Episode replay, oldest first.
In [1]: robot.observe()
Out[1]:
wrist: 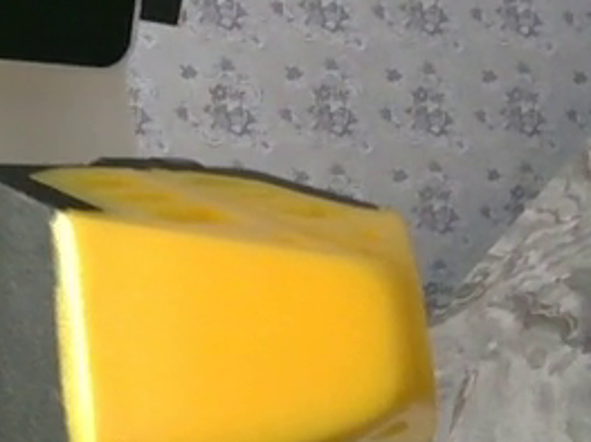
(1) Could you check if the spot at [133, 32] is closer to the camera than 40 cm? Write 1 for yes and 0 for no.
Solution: 1
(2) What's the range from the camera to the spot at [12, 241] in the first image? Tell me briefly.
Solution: That's 10.7 cm.
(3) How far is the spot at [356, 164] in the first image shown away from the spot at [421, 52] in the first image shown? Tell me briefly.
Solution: Best guess: 11.1 cm.
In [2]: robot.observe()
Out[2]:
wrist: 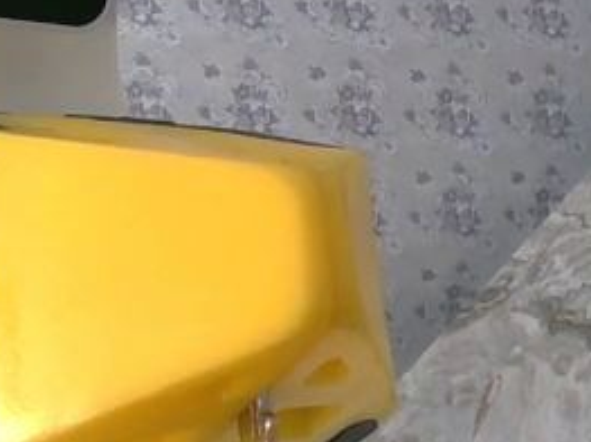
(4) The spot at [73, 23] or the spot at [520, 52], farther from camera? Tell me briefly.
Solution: The spot at [520, 52] is farther.
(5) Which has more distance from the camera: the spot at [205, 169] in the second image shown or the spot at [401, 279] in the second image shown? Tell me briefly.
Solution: the spot at [401, 279] in the second image shown
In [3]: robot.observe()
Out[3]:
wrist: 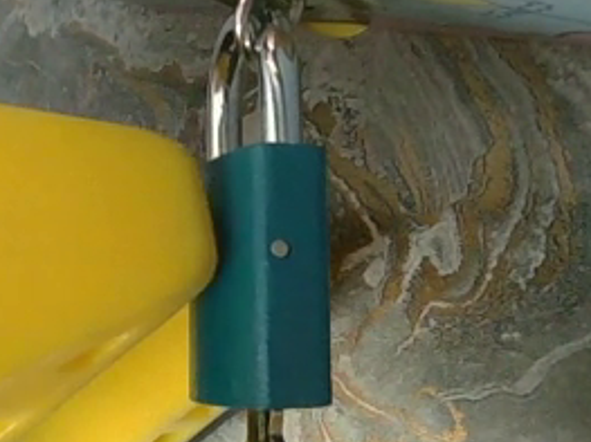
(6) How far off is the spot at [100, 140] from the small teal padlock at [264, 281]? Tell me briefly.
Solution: Close to 2.0 cm.
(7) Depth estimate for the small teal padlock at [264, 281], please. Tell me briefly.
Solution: The small teal padlock at [264, 281] sits about 8.4 cm away.
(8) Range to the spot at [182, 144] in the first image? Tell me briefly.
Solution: About 71.9 cm.
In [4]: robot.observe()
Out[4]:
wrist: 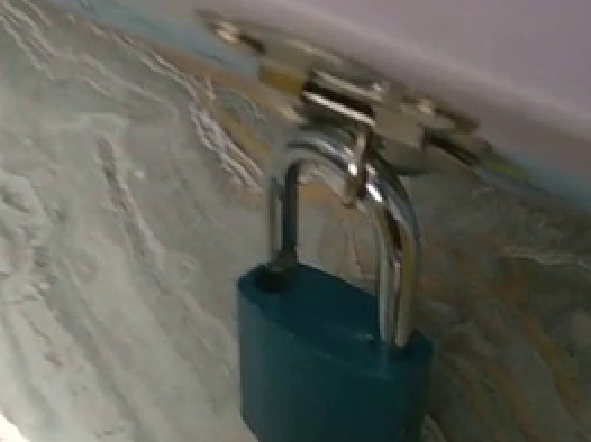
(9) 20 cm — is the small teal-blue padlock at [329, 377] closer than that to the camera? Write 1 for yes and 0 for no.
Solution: 1
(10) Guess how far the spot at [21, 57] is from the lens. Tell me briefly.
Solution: Somewhere near 14.5 cm.
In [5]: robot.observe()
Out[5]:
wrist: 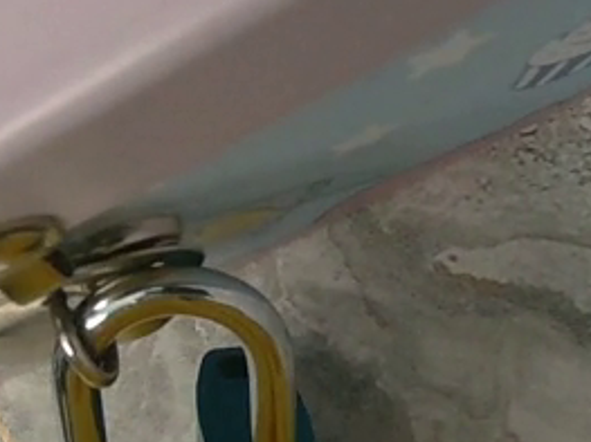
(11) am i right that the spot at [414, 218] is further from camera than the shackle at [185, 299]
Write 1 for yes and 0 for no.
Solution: 1
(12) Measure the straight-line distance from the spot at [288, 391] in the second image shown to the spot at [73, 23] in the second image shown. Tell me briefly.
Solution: roughly 9.2 cm
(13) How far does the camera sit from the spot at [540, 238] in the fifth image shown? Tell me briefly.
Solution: Depth: 10.5 cm.
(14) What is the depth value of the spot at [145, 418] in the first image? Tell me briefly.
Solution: I'd estimate 9.0 cm.
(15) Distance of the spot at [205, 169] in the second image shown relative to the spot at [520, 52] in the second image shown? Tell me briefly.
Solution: Around 72.0 cm.
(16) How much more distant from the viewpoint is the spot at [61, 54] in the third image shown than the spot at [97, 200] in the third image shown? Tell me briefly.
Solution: About 11.0 cm.
